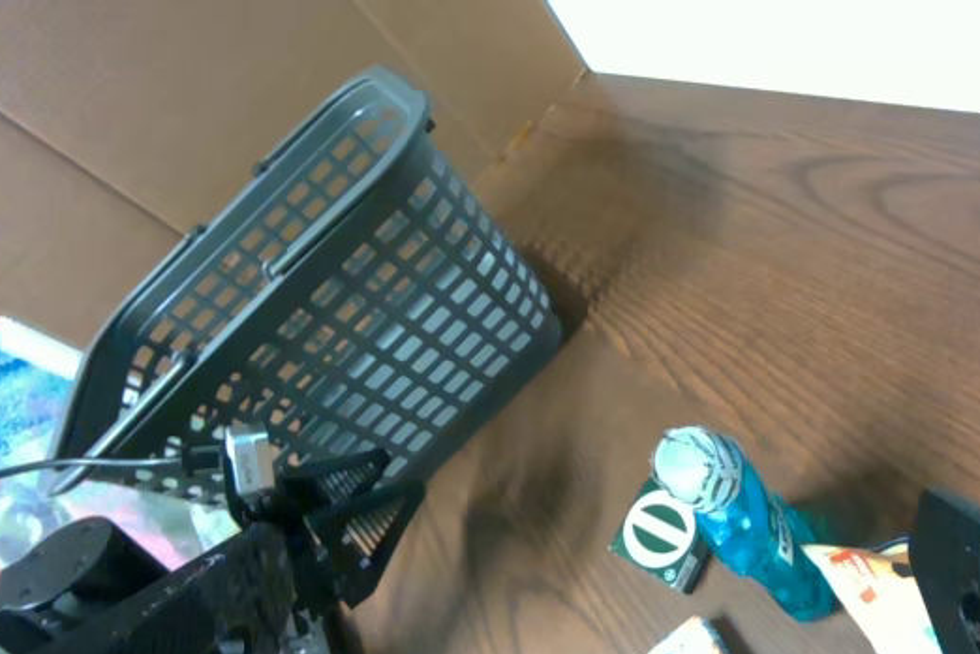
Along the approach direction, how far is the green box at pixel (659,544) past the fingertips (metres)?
Approximately 0.262 meters.
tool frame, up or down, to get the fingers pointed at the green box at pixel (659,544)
It's down in the gripper's frame.
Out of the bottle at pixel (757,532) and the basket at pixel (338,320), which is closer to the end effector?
It's the bottle.
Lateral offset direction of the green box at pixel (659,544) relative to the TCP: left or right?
Right.
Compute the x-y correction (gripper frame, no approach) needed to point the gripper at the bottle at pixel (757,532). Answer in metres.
It's 0.085 meters to the right and 0.141 meters down in the gripper's frame.
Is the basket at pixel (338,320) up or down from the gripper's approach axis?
In the gripper's frame, pointing straight at the basket at pixel (338,320) requires the gripper to move down.
